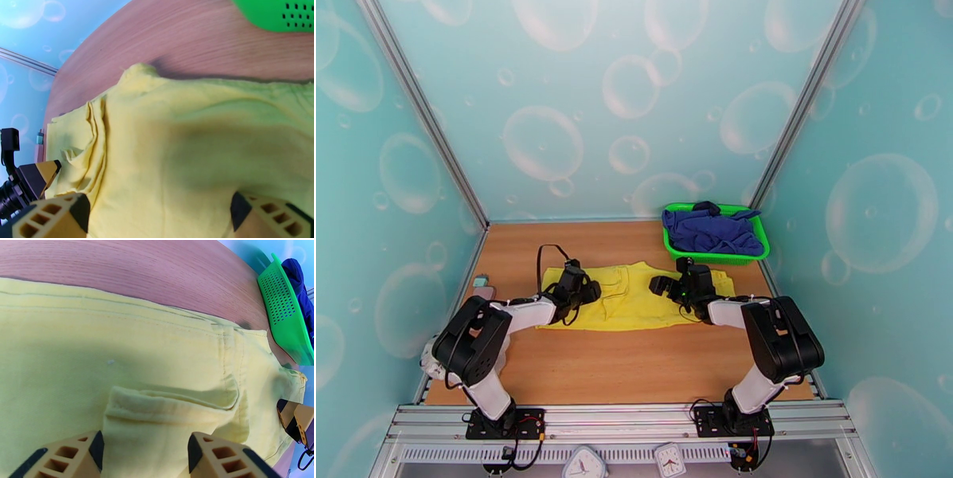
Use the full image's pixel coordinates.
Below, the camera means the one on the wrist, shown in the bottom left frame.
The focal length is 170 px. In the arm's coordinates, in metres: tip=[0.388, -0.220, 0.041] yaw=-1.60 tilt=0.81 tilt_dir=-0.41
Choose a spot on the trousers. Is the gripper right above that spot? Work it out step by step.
Trousers: at (137, 349)
Spot straight below the gripper: (138, 434)
Offset right in the picture ≈ 0.000 m
Offset up in the picture ≈ 0.067 m
Picture right, in the arm's axes = (cos(yaw), sin(yaw)) = (cos(-1.60), sin(-1.60)) = (-0.029, -1.000)
Picture up, in the arm's axes = (-sin(yaw), cos(yaw)) = (1.000, -0.029)
Move = offset right × picture right + offset up × picture up = 0.000 × (-0.029, -1.000) + 0.067 × (1.000, -0.029) = (0.067, -0.002) m
New position = tip + move = (0.388, -0.220) + (0.067, -0.002) = (0.455, -0.222) m
Distance to move = √(0.067² + (-0.002)²) = 0.067 m
Lined up (within 0.02 m)? 0.067 ≥ 0.02, so no
